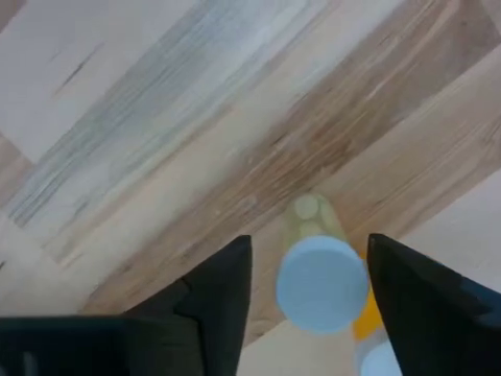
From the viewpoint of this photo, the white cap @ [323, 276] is 3.6 inches away.
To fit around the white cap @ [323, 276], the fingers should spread 1.0 inches.
